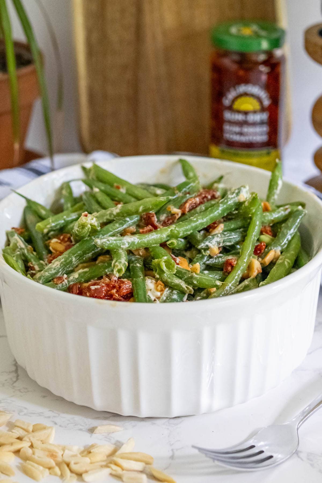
> What's the minimum gripper opening that fits around the glass jar, in centimetres?
Around 6.6 cm across.
> What's the minimum gripper opening that fits around the toasted almond slice located at (137, 457), in centimetres?
Around 0.5 cm across.
> What's the minimum gripper opening that fits around the scattered sliced almond on counter located at (106, 429), in centimetres?
Around 0.6 cm across.
> larger object among the green jar lid and the toasted almond slice located at (137, 457)?
The green jar lid is the larger one.
> How far are the scattered sliced almond on counter located at (106, 429) and the toasted almond slice located at (137, 457) from each other, in centimetres?
Estimated: 3.3 cm.
> Work out how long the glass jar is. Report lengths in centimetres.
Around 12.7 cm long.
> Estimate the actual length of the scattered sliced almond on counter located at (106, 429). Report lengths in centimetres.
I make the scattered sliced almond on counter located at (106, 429) about 1.8 cm.
